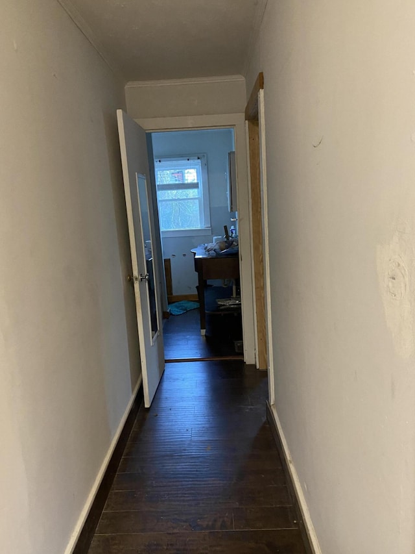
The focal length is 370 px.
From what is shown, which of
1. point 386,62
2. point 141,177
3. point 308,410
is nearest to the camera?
point 386,62

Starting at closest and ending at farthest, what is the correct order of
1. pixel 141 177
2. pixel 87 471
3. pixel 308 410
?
pixel 308 410
pixel 87 471
pixel 141 177

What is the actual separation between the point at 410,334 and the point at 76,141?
5.32 feet

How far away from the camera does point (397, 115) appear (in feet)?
1.98

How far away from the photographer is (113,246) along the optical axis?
2215mm

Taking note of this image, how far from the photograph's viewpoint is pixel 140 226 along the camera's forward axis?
2.53 metres

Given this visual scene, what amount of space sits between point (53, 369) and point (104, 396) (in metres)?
0.63

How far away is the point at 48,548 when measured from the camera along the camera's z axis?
123cm

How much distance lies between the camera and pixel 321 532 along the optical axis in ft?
4.18

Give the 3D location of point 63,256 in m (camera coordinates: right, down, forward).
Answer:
(-0.58, -0.08, 1.50)

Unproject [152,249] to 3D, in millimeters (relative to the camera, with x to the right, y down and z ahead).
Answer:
(-438, -220, 2949)

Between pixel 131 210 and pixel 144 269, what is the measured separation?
46cm

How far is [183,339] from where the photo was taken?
153 inches

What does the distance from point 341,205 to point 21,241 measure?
94cm

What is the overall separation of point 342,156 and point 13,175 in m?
0.95

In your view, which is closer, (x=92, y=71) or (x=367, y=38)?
(x=367, y=38)

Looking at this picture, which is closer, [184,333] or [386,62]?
[386,62]

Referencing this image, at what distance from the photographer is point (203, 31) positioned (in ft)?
6.81

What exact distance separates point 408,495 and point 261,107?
6.04 feet

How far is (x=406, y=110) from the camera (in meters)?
0.58

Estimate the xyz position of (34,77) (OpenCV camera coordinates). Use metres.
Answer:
(-0.62, -0.71, 1.34)

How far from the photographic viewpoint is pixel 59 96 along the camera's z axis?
1563 millimetres

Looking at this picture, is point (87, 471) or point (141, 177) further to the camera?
point (141, 177)
